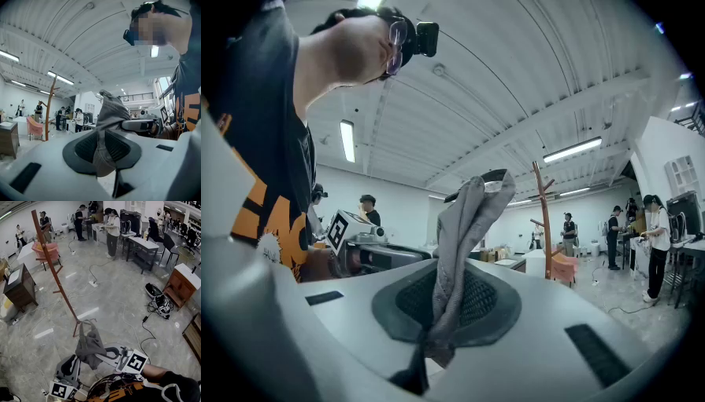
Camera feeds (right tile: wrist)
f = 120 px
The cap at column 465, row 236 is how far from the camera, in cm? Leave out the unit.
Answer: 10
Which lies at a shorter distance from the camera: the spot at pixel column 489, row 105 or the spot at pixel column 418, row 204?
Answer: spot at pixel column 489, row 105
As seen in the photo, which lies farther from the camera: the spot at pixel column 420, row 177 or the spot at pixel column 404, row 161?
Answer: spot at pixel column 420, row 177
What's the distance to the spot at pixel column 368, row 177 from the camera position, in cm? Leave out the unit.
Answer: 340
Please report the distance between the lens and the spot at pixel column 440, row 144. (Unit: cm) Leave out the unit.
Answer: 263
For the log: distance between the cap at column 465, row 236 and the spot at pixel column 420, row 177, in cm? Leave out the unit.
Answer: 417
